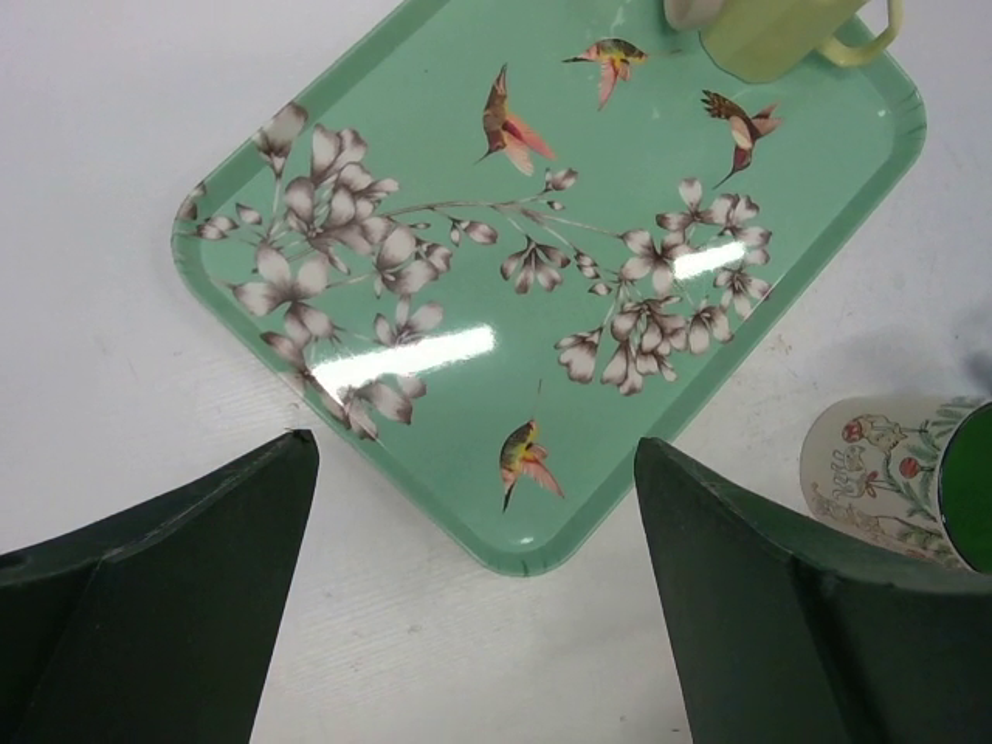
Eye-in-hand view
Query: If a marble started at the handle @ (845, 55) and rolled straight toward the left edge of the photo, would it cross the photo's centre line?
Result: yes
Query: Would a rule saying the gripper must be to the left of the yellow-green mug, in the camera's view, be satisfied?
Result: yes
